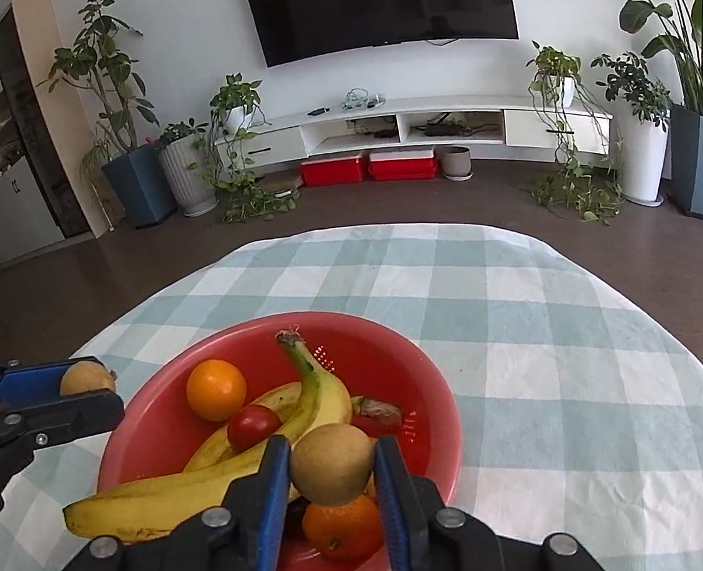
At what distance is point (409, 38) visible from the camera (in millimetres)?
1666

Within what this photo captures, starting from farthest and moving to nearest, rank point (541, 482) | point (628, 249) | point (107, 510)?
point (628, 249) → point (541, 482) → point (107, 510)

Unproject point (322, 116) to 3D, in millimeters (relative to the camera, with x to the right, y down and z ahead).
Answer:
(-136, -883, 1834)

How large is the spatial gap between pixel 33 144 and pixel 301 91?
2.298 metres

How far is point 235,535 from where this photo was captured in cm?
6.6

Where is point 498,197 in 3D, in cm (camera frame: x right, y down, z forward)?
(67.7, -42.8, 165.1)

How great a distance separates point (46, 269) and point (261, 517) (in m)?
3.471

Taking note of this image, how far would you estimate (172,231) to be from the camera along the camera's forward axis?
2125mm

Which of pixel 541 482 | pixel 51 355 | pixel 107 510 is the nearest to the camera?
pixel 107 510

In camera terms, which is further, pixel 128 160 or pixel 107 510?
pixel 128 160

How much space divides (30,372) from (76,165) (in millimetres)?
3115

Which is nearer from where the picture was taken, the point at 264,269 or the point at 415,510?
the point at 415,510

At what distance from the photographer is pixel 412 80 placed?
6.041ft

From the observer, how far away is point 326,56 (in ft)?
6.007

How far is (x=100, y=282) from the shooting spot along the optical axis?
183.8cm

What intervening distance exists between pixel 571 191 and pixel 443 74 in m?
0.890

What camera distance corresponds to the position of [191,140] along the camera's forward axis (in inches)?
77.57

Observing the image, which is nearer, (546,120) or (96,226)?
(546,120)

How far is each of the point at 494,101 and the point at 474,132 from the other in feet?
0.697

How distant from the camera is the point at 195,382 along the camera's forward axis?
21.1cm

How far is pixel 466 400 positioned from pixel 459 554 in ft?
0.599

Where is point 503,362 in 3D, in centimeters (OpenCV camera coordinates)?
(10.9, 5.2, 25.4)

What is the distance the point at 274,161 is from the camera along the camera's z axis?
1942 millimetres
